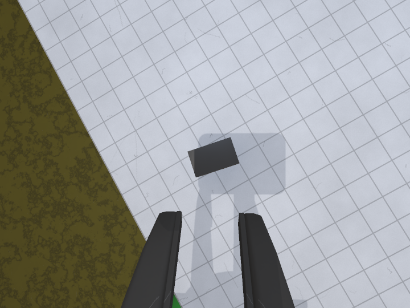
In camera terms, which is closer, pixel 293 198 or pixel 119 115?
pixel 293 198

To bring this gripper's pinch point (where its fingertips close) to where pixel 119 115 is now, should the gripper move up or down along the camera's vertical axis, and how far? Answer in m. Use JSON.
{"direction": "up", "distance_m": 0.065}

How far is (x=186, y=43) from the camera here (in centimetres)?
29.8

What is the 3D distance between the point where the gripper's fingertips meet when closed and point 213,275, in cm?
18.7

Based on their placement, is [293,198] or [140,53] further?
[140,53]

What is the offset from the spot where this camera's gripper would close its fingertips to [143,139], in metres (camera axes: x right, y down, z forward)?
(-0.063, -0.040, 0.177)

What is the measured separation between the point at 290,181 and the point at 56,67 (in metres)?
0.265

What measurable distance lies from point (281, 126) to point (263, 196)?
69mm

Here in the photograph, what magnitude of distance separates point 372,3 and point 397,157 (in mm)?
148

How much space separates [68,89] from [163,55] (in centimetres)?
10.6

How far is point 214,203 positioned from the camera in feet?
0.943

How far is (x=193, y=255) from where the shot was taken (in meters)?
0.287

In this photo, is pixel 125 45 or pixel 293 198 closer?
pixel 293 198

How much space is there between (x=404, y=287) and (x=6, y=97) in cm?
153.3

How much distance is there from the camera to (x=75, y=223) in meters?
1.254

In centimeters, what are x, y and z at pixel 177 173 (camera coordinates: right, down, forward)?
(-2.7, 1.9, 29.2)

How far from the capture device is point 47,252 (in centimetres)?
126.0

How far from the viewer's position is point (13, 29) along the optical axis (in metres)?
1.325

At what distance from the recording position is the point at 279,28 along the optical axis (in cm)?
29.0

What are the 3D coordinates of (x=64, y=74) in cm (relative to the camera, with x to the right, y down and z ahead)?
(-14.7, -8.3, 30.9)

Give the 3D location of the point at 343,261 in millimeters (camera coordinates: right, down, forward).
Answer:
(128, 99, 274)

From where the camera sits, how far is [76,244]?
1.250m

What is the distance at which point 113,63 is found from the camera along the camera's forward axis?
11.97 inches

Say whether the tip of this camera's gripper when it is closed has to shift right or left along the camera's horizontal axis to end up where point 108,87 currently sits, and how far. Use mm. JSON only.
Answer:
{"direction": "left", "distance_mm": 101}

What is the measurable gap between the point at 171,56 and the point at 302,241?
0.220 m
